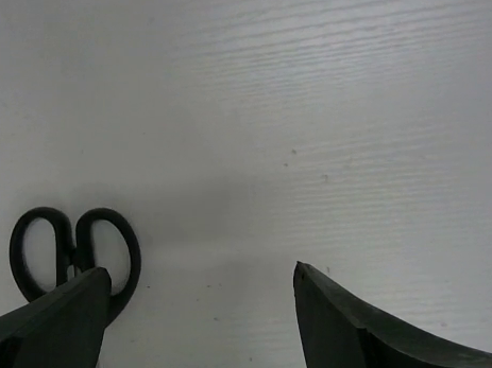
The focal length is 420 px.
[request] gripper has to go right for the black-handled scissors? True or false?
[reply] False
